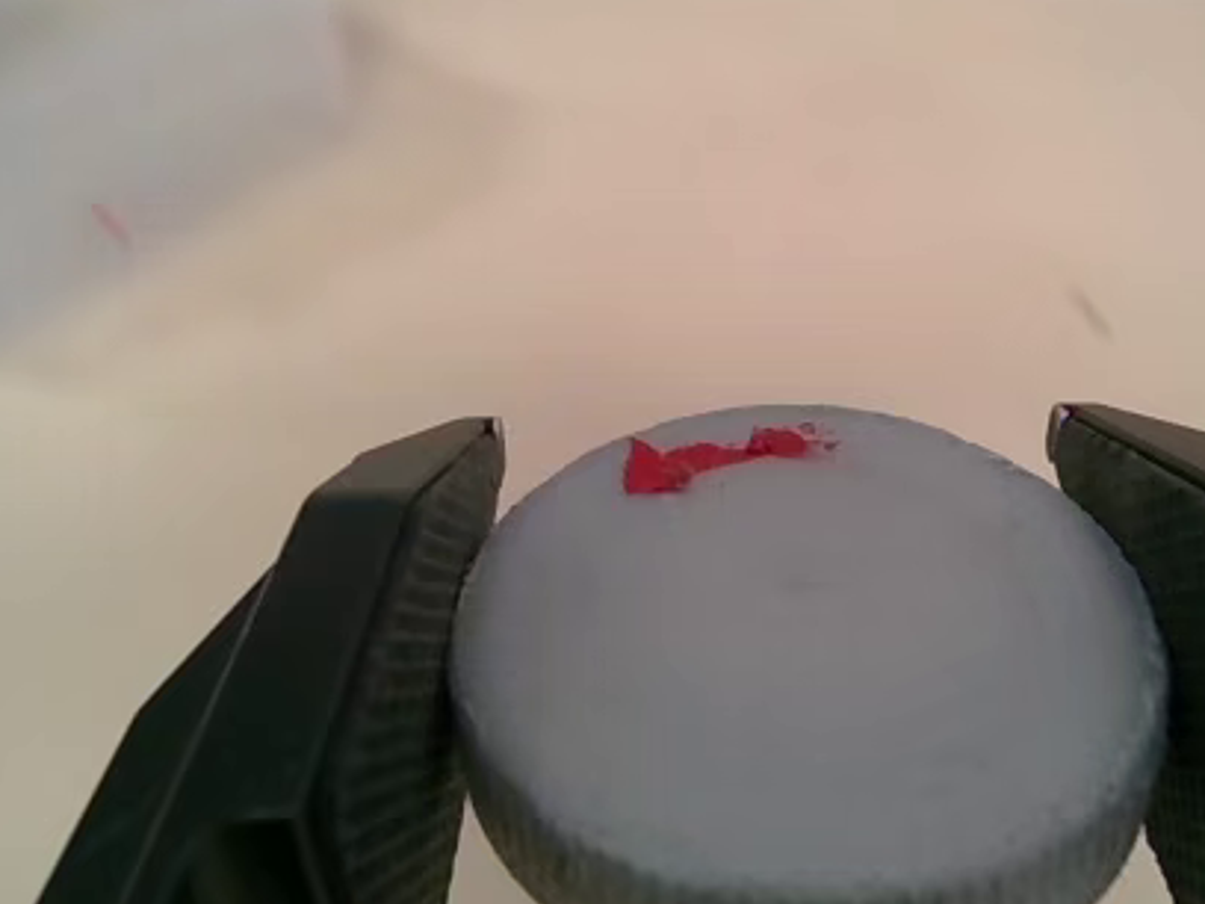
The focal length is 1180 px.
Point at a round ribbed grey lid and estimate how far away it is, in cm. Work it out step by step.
Location: (813, 719)
Endpoints: (459, 707), (1162, 707)
Span in the image = 1162 - 459 = 703 px
Physical span: about 4.4 cm
Depth = focal length * physical span / span in the image = 1180 * 4.4 / 703 = 7.4 cm
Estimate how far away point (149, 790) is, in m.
0.060
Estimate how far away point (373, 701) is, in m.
0.064
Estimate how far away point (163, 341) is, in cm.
22.1
